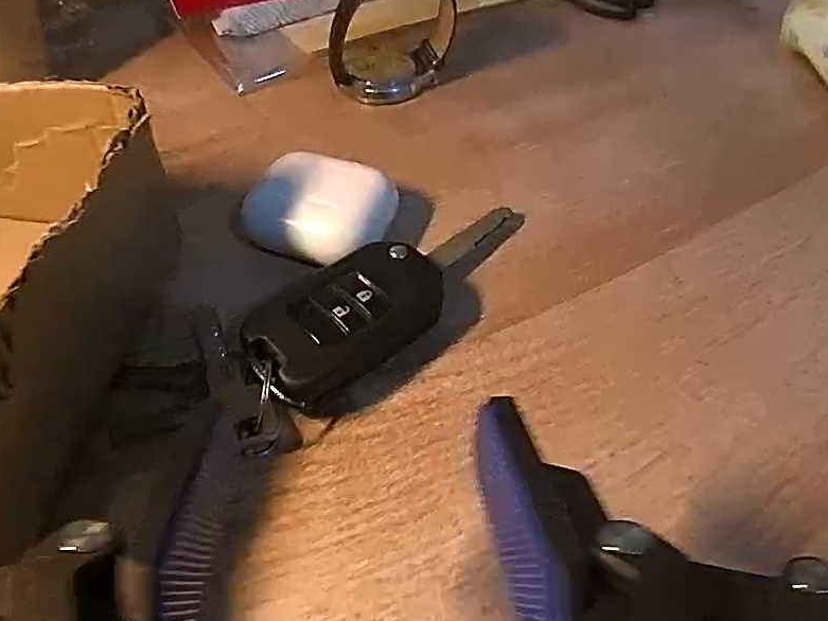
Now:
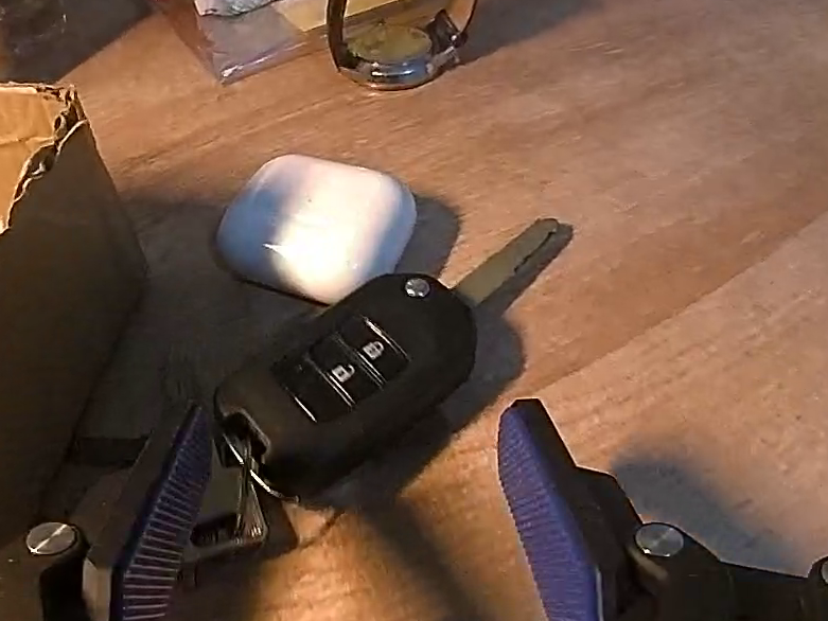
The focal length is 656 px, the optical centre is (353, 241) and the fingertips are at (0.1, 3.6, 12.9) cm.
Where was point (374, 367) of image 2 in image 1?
[364, 307]
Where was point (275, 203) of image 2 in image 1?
[289, 189]
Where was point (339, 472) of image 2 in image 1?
[336, 387]
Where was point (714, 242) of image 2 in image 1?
[638, 231]
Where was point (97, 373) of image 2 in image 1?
[140, 319]
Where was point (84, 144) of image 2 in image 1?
[145, 133]
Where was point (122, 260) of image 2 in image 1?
[164, 231]
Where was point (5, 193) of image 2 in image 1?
[81, 170]
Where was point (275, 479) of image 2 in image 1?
[287, 390]
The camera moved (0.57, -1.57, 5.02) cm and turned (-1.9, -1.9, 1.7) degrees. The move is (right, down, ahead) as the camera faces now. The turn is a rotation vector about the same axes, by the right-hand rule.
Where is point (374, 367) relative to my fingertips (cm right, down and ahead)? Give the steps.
Same point in image 1: (364, 307)
Lens distortion: small
Corrected for the turn = (364, 307) rotated by (1.9, 1.9, -1.7) degrees = (387, 284)
Shift in y = 284 - 367 = -83 px
Pixels from centre = 284 - 241 = 43 px
Depth = (focal length * move down - pixels from centre * move ahead) / shift = (656 * (-1.57) - 43 * 5.02) / (-83) = (-1029.92 - 215.86) / (-83) = -1245.78 / (-83) = 15.0 cm
Right of the camera = (x - centre x) * depth / focal length = (374 - 353) * 15.0 / 656 = 0.5 cm
Down from the camera = (y - centre y) * depth / focal length = (367 - 241) * 15.0 / 656 = 2.9 cm
From the fingertips = (right, down, depth) - fingertips = (0.5, 2.9, 15.0) - (0.1, 3.6, 12.9) = (0.4, -0.7, 2.1) cm
Would closing now pinch that exact spot? no
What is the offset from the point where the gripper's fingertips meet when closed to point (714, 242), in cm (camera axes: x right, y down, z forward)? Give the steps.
Same point in image 1: (638, 231)
Lens distortion: too large to triangulate
Depth ≈ 18.3 cm
Right of the camera ≈ 11.3 cm
Down from the camera ≈ 0.0 cm
From the fingertips = (right, down, depth) - fingertips = (11.3, 0.0, 18.3) - (0.1, 3.6, 12.9) = (11.2, -3.6, 5.4) cm
Would closing now pinch that exact spot? no
